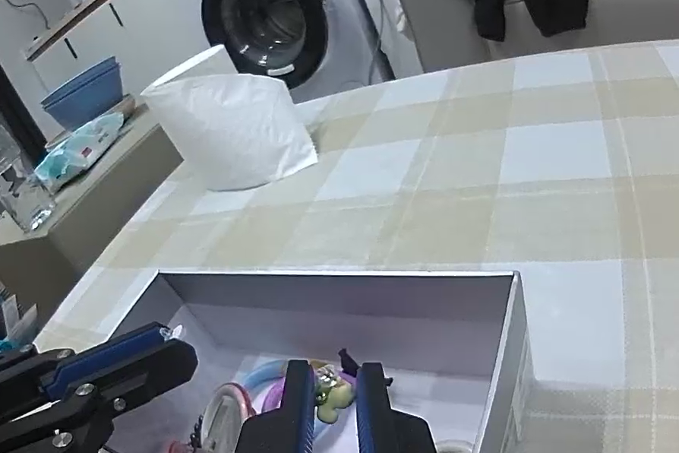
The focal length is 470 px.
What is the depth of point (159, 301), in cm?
23.2
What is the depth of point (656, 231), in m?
0.20
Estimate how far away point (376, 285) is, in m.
0.17
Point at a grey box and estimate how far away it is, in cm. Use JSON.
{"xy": [450, 335], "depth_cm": 17.3}
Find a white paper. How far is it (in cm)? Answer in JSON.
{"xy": [235, 129], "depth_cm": 41.1}
